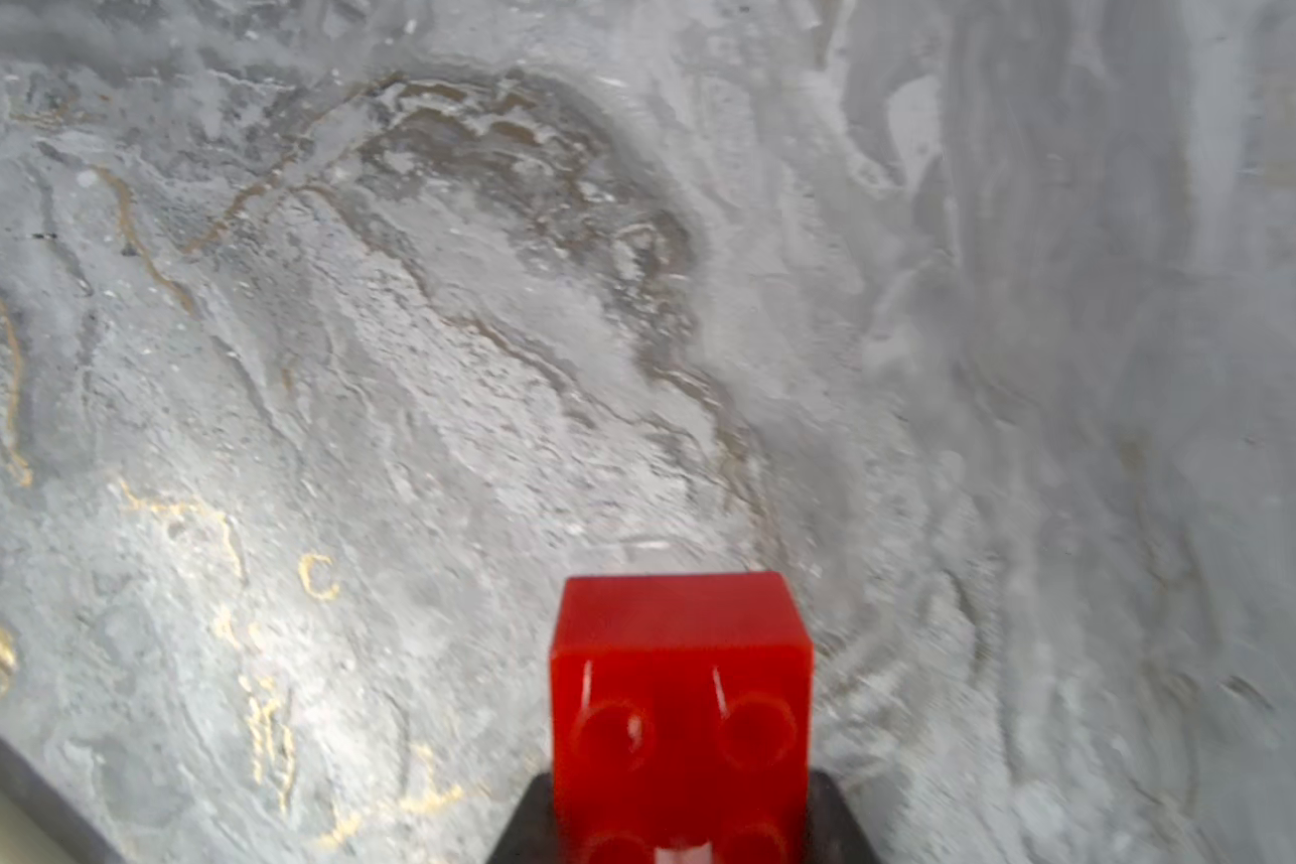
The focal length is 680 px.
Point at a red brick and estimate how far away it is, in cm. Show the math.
Location: (683, 675)
Edge pixels: (555, 809), (807, 809)
Size in pixels = 807 - 555 = 252 px
Physical size: about 3.0 cm
Depth = focal length * physical size / size in pixels = 680 * 3.0 / 252 = 8.1 cm
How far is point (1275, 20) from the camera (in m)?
0.244
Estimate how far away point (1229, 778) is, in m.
0.260
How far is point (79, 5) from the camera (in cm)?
18.4
